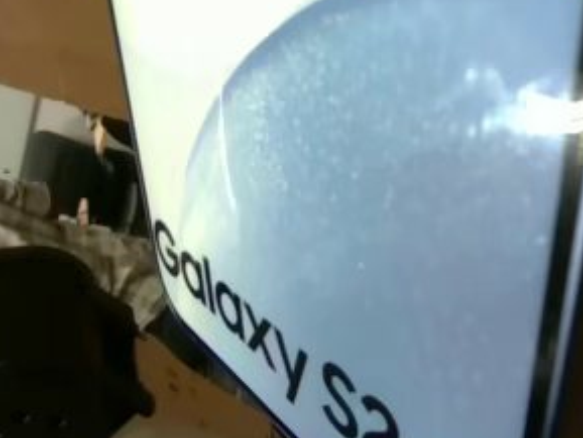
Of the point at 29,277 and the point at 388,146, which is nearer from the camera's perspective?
the point at 388,146

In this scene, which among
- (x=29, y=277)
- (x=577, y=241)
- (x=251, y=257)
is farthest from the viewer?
(x=29, y=277)

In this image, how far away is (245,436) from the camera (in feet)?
1.113

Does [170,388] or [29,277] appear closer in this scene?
[29,277]

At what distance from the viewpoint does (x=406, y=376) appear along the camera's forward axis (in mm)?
59

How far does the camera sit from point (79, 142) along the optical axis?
3.520m

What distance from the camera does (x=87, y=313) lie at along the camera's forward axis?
28.7 cm

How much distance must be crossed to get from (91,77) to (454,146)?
2.561 ft

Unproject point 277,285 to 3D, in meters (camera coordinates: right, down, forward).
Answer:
(-0.001, 0.008, 0.074)

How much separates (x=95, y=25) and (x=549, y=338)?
768mm

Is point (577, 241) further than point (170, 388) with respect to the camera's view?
No

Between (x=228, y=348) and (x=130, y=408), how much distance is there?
21.6cm

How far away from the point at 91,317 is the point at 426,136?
0.860 feet

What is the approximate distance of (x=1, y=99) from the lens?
11.550 ft

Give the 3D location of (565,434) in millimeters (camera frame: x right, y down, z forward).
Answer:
(21, 17, 48)

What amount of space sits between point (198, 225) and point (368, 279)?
33 mm

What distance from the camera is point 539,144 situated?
42 mm

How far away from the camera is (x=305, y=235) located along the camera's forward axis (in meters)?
0.067

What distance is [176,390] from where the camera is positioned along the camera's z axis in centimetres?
31.3

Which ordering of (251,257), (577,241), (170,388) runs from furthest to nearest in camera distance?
(170,388) > (251,257) > (577,241)

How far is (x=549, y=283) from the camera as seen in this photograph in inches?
1.75

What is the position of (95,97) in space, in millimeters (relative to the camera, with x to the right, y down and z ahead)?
(-227, -140, 789)

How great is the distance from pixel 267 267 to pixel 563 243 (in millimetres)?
39
